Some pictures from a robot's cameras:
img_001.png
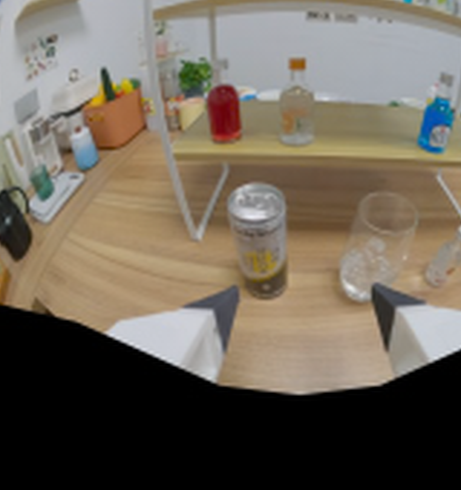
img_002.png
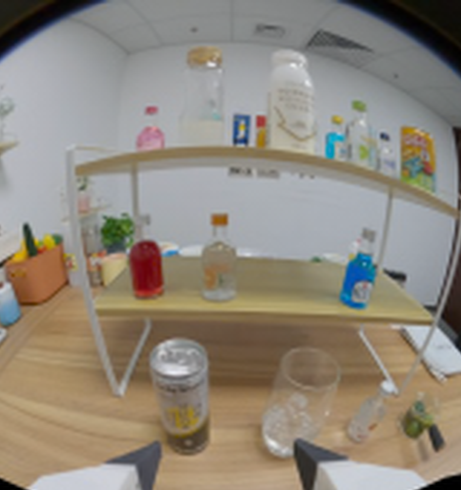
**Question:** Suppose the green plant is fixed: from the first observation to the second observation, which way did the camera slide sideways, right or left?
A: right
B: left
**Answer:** A

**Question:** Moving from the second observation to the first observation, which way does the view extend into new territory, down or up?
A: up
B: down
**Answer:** B

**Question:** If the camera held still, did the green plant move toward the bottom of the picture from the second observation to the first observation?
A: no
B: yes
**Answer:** A

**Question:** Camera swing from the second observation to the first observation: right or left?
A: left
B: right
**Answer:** A

